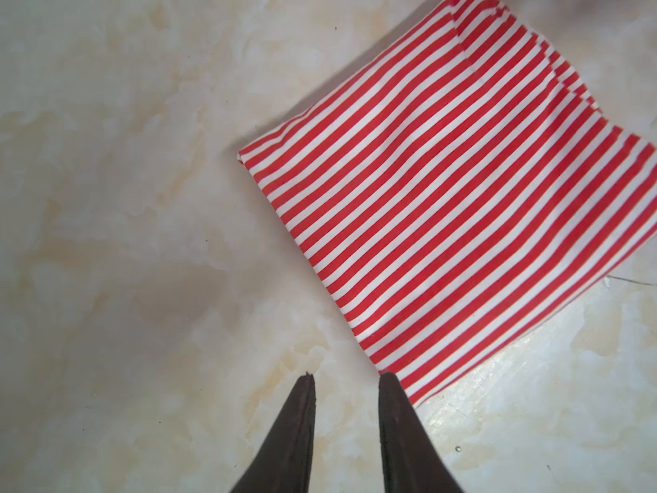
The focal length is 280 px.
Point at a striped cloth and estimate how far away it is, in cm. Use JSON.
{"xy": [461, 194], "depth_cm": 17.3}
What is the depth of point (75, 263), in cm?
19.5
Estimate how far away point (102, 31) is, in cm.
20.2
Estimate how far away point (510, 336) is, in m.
0.163
